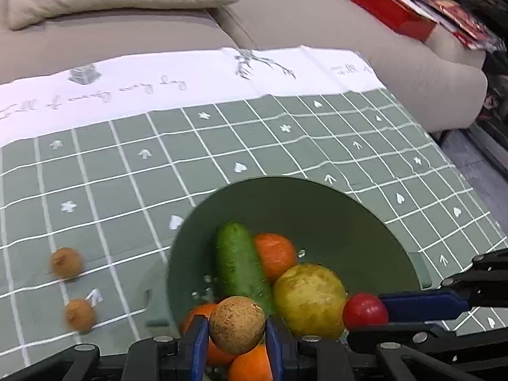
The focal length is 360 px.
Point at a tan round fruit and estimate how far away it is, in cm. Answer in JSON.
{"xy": [237, 324], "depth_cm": 15.3}
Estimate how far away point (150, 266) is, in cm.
31.4
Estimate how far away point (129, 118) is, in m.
0.418
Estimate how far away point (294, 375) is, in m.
0.106
